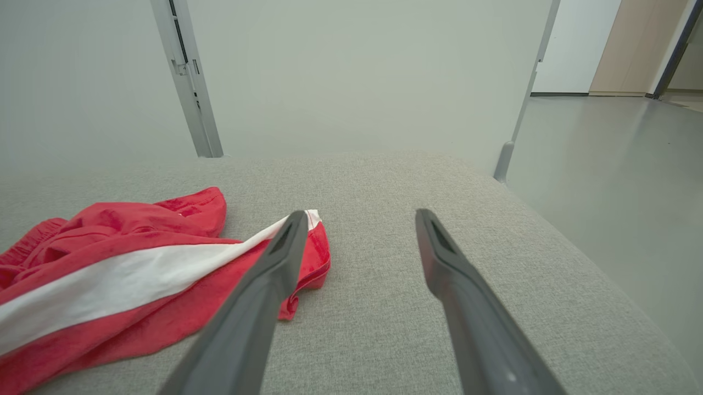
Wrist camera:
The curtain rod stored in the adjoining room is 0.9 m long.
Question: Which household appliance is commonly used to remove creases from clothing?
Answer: A clothes iron

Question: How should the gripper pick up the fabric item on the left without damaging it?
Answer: It should close gently on a raised fold of the cloth and lift it slowly so that the fabric is not pulled or snagged.

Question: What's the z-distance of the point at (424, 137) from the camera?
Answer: approx. 88.8 centimetres

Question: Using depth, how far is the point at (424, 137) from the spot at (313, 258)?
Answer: approx. 74.8 centimetres

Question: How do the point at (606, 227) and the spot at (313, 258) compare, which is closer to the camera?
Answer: the spot at (313, 258)

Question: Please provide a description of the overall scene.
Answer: A crumpled red fabric item with a white stripe lies on the left side of a grey textured surface, and two dark gripper fingers extend into view from below. A pale panel with a metal fitting stands behind the surface. A smooth, light-coloured floor is visible to the right.

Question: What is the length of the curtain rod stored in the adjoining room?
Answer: 0.9 m

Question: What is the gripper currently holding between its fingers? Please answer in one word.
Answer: Nothing

